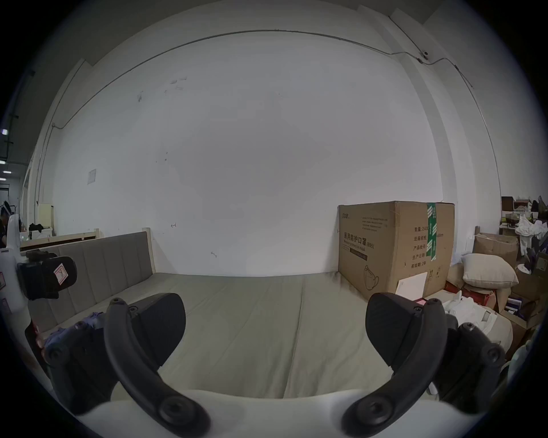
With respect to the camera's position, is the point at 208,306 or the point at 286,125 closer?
the point at 208,306

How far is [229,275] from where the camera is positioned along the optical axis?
3.702 feet

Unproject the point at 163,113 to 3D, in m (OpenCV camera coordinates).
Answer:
(-1.027, -0.985, 1.065)

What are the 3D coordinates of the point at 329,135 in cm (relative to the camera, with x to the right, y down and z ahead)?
(42.8, -64.3, 109.6)

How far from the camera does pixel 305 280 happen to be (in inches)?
39.81

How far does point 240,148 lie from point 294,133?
16.56 inches

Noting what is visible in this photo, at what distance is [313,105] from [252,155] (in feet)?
2.21

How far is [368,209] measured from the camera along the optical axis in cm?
73.1

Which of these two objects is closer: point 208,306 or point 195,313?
point 195,313

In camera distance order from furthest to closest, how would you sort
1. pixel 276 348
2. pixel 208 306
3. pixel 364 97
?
pixel 364 97, pixel 208 306, pixel 276 348

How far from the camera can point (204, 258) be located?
3.679 feet

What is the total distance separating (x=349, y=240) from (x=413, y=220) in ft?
1.57

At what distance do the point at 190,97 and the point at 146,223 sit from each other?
1190 mm

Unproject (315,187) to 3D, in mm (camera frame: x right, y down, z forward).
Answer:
(297, -225, 1118)

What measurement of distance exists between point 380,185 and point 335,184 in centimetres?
40.0

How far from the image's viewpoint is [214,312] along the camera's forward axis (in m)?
0.64

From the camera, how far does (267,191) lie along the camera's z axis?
111.5 cm

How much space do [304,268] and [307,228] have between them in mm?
294

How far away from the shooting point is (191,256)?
111.9 cm

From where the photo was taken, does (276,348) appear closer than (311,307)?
Yes

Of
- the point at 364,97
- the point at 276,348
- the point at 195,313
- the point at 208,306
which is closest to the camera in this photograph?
the point at 276,348

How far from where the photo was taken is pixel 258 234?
112.3 cm

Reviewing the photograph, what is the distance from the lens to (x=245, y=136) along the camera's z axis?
3.593 feet
